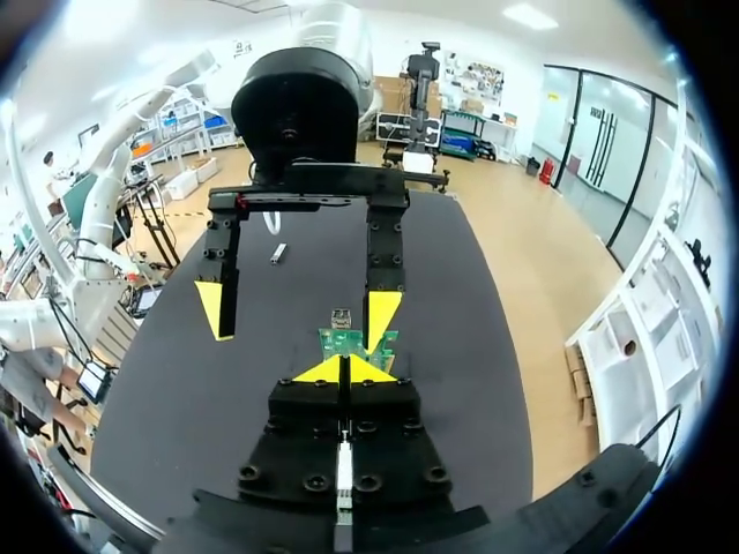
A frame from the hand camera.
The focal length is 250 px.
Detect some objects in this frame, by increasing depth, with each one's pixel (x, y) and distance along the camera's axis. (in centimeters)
green circuit board: [341, 342], 20.5 cm
white storage box: [185, 182], 238.8 cm
cardboard box: [396, 91], 266.3 cm
white storage box: [210, 167], 274.7 cm
red fire extinguisher: [545, 176], 286.6 cm
cardboard box: [473, 106], 293.8 cm
black trash can: [532, 165], 298.1 cm

